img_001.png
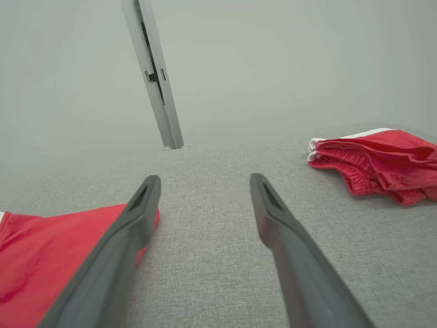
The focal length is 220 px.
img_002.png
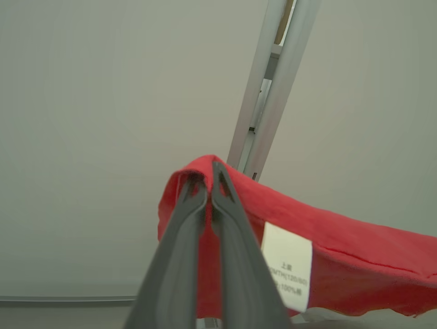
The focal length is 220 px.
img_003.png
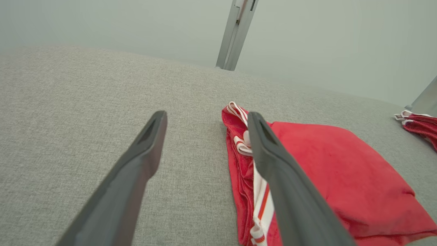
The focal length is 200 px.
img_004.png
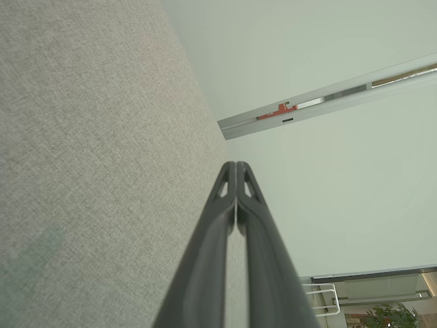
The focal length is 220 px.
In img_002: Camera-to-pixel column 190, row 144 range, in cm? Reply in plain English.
Looks like 44.8 cm.
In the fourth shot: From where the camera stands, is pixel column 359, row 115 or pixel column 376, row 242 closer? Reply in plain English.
Pixel column 359, row 115 is nearer.
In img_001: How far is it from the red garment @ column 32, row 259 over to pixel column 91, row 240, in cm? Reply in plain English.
That's roughly 6.0 cm.
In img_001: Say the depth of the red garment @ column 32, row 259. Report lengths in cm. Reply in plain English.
About 20.3 cm.
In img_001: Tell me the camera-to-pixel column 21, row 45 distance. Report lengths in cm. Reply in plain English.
Pixel column 21, row 45 sits about 61.7 cm away.
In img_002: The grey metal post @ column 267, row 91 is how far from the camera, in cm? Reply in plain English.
Looks like 43.2 cm.
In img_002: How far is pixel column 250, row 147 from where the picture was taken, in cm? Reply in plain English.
Approximately 48.3 cm.
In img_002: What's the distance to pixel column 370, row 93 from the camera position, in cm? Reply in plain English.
I'd say 47.6 cm.
